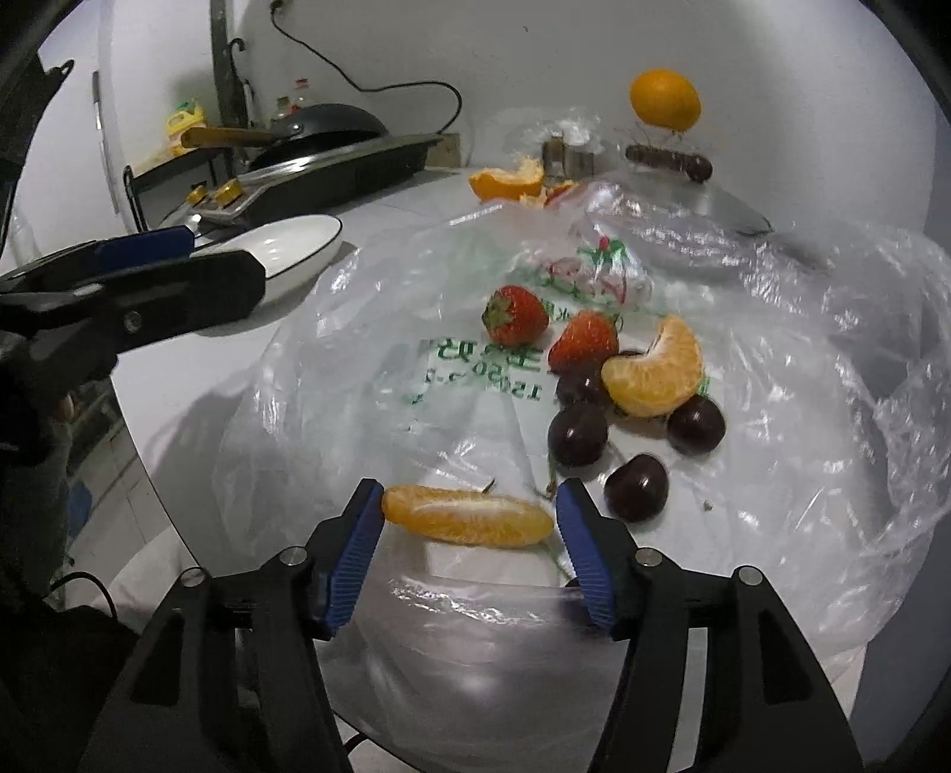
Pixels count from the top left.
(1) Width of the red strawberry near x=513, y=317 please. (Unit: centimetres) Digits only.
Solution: 3.5
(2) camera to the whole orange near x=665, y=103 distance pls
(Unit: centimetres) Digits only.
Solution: 29.1
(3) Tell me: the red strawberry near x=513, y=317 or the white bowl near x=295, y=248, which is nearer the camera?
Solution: red strawberry
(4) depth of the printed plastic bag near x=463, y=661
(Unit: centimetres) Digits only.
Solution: 9.7
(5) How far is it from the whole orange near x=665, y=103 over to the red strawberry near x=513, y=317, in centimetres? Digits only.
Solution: 38.4
